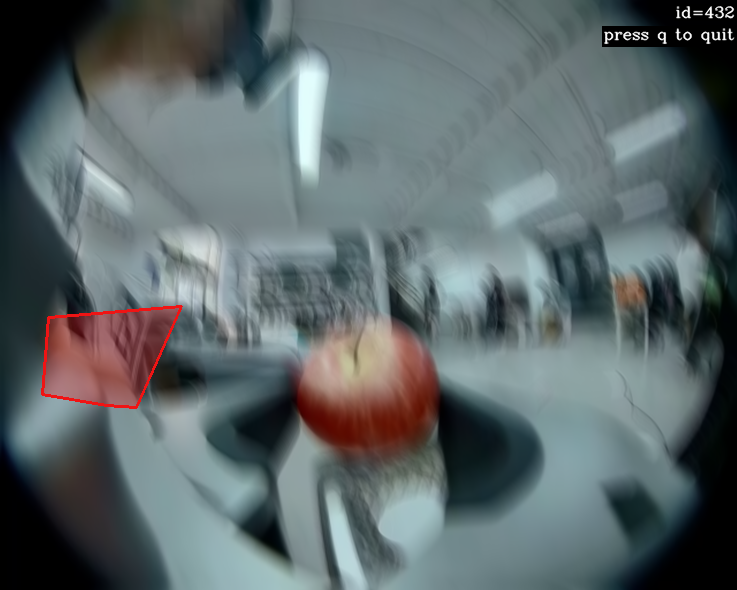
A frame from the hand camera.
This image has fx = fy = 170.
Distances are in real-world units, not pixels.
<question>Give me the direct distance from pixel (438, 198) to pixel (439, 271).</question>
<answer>Approximately 365 centimeters.</answer>
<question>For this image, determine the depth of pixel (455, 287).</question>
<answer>Approximately 552 centimeters.</answer>
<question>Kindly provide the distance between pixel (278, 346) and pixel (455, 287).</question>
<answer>Approximately 563 centimeters.</answer>
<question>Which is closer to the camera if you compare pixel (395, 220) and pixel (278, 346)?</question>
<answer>Pixel (278, 346).</answer>
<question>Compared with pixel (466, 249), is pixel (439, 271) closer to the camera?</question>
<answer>No.</answer>
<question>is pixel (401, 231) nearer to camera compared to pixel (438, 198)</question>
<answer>No.</answer>
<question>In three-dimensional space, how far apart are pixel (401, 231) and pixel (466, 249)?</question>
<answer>Approximately 298 centimeters.</answer>
